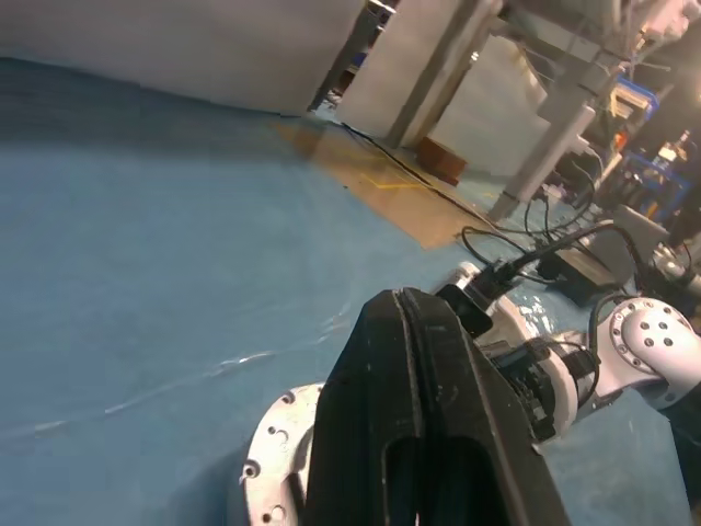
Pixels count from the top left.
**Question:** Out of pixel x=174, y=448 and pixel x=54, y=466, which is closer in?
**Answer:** Pixel x=54, y=466 is the nearer one.

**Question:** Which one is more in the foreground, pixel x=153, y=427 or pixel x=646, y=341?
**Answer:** Closer: pixel x=153, y=427

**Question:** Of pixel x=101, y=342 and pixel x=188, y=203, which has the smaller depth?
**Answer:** Pixel x=101, y=342, by the look of it.

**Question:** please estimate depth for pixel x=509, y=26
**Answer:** Close to 94.3 centimeters.

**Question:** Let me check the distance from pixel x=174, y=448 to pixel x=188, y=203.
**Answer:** approx 25.1 centimeters

